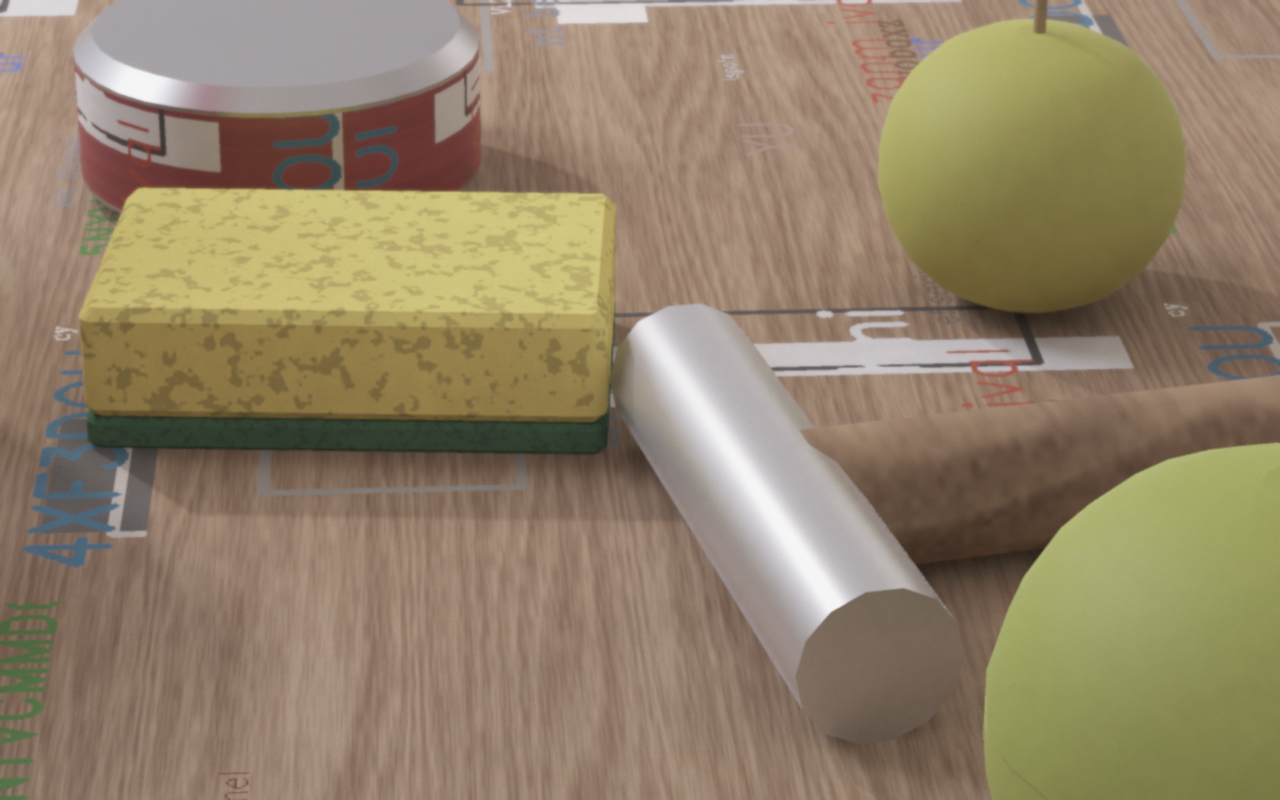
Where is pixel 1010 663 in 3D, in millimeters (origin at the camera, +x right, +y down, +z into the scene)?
(48, 34, 449)

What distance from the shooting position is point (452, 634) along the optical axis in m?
0.556

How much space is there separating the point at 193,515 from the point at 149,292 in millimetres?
45

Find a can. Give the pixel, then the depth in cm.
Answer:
[278, 96], 68.6 cm

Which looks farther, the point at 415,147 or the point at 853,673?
the point at 415,147

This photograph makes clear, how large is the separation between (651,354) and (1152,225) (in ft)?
0.367

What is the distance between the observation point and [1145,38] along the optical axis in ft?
2.699

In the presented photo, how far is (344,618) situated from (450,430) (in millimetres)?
62

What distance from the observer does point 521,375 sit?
0.608 metres

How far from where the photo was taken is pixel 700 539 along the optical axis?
1.859 feet

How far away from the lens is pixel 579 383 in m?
0.609

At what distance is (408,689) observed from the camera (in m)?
0.540

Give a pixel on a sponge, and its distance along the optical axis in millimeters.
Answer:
[353, 322], 605 millimeters

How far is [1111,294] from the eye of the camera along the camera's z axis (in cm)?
68.3

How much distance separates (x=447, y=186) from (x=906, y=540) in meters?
0.184

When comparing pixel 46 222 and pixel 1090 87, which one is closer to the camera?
pixel 1090 87

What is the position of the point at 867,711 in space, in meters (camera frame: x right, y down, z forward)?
(0.035, 0.047, 0.523)

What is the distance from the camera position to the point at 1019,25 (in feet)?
2.174
